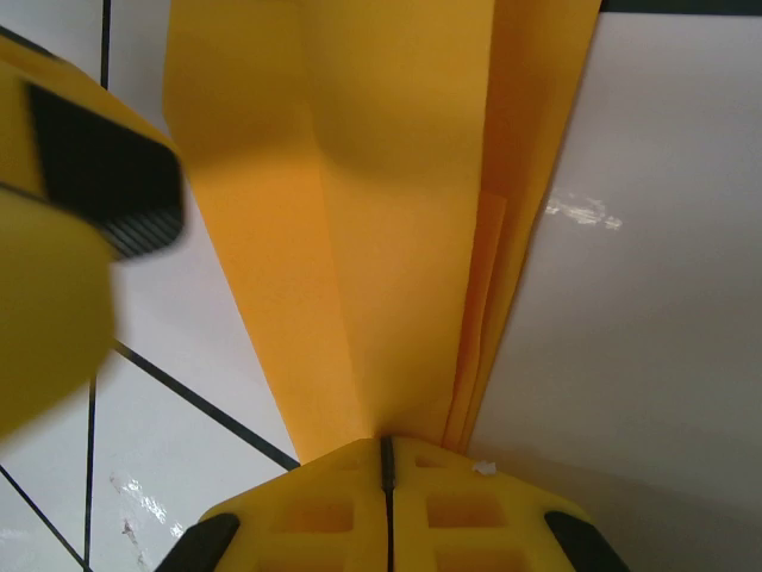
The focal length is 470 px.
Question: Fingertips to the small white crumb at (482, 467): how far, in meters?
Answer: 0.023

